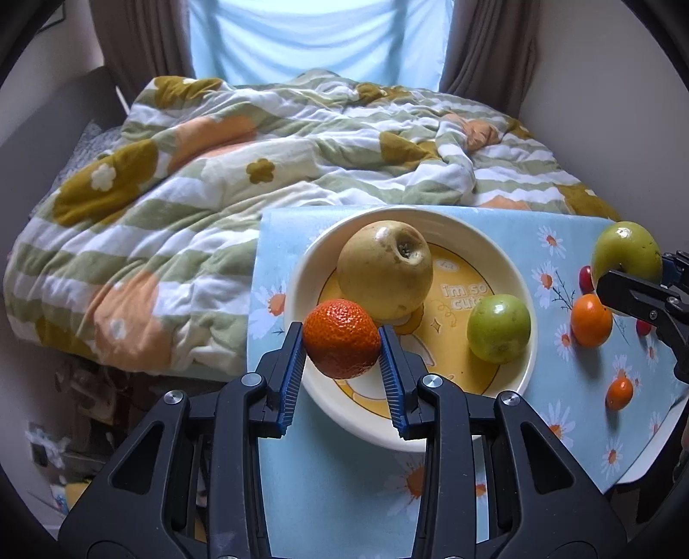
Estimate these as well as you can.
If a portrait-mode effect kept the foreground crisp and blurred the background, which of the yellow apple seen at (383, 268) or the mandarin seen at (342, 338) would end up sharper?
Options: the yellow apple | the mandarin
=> the mandarin
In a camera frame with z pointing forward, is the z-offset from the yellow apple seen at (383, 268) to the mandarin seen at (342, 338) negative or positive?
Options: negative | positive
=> negative
